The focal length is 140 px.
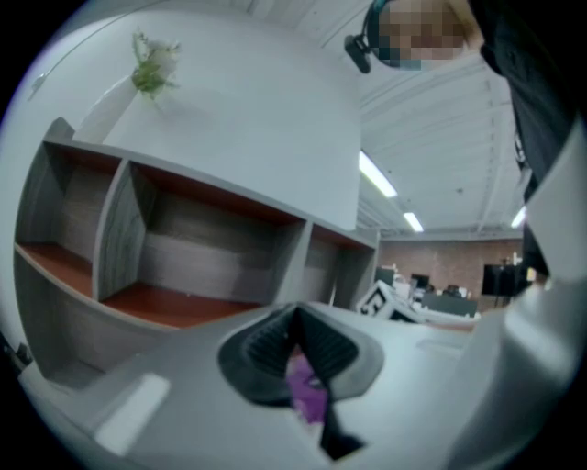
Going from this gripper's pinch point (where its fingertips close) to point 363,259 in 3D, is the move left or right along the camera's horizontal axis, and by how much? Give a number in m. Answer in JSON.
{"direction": "right", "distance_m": 0.201}

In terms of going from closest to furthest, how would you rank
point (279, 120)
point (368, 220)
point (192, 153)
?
1. point (192, 153)
2. point (279, 120)
3. point (368, 220)

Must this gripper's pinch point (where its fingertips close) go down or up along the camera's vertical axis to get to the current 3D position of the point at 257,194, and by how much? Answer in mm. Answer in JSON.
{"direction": "up", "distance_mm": 117}

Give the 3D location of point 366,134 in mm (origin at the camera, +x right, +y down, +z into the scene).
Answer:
(932, -1308, 1441)

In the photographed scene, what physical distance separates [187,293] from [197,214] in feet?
0.578

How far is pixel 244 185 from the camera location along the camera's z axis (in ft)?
1.059

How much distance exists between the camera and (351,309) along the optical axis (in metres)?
0.372

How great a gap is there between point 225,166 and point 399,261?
5304 mm

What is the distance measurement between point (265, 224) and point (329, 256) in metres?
0.240

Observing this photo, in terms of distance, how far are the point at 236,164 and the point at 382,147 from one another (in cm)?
209.7

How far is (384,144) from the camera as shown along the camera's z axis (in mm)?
1475

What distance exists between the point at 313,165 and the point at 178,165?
396 mm

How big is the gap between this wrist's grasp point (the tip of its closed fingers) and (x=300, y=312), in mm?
13

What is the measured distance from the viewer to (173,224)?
24.1 cm

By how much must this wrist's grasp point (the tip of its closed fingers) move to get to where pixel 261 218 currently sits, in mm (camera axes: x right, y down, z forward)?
(-82, -90, 196)

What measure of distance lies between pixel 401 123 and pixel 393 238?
13.077 feet

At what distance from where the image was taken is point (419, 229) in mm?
2915

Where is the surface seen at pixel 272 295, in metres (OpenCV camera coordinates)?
(-0.047, 0.131, 0.286)

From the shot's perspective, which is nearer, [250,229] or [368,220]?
[250,229]

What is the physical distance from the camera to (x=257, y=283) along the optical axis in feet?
1.062

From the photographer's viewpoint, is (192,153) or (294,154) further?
(294,154)

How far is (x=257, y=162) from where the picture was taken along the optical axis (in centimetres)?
34.0

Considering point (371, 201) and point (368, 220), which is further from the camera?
point (368, 220)

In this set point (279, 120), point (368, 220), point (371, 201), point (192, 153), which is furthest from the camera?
point (368, 220)

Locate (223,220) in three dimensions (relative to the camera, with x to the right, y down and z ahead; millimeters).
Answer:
(-161, -33, 292)

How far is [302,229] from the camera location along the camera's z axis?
24.9 centimetres

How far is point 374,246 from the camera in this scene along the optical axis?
361 millimetres
